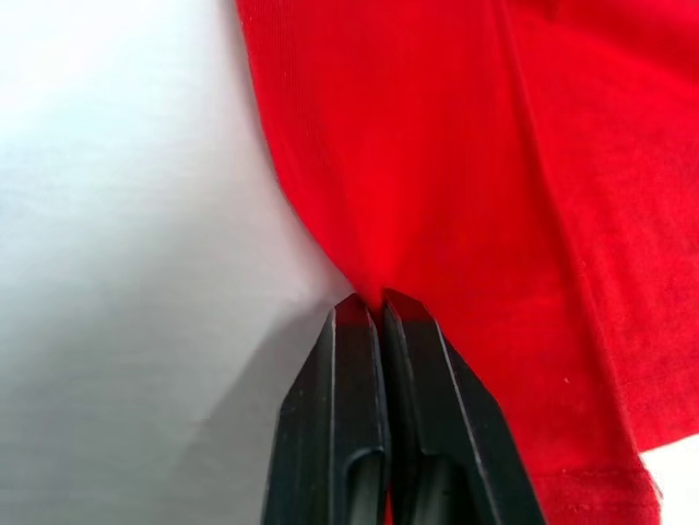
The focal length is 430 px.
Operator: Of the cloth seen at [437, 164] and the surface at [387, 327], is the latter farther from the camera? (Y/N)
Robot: N.
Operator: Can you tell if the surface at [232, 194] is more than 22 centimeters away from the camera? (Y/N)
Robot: N.
